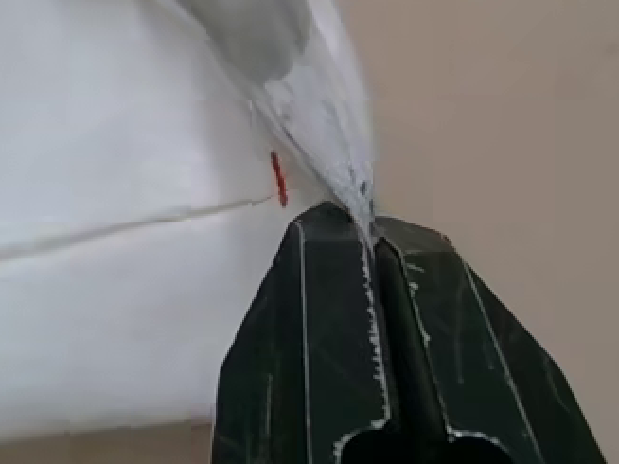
The spot at pixel (481, 290): less than 3.2 cm from camera? Answer yes or no.
no
Does the spot at pixel (284, 101) appear deeper in the image than the spot at pixel (472, 428)? Answer yes or no.
yes
So how far away from us is the spot at pixel (483, 343) in this picture? Report lengths in centimetres.
Looks like 6.7 cm.
I'd like the distance from the camera to the spot at pixel (300, 366). Report lengths in centimetres.
Approximately 6.3 cm.
how far apart the spot at pixel (356, 444) and the spot at pixel (483, 343)
Report lengths in centimetres.
Roughly 1.6 cm.
What's the z-distance of the spot at pixel (356, 444) from the camera? Report lengths in centimetres.
5.9 cm or so.
Depth reading at the spot at pixel (436, 324)? Report lengths in centimetres.
Estimated at 6.8 cm.
How far apart, point to point, are the spot at pixel (284, 101) and the spot at pixel (481, 290)? Report lengths in centimetres.
Looks like 3.1 cm.
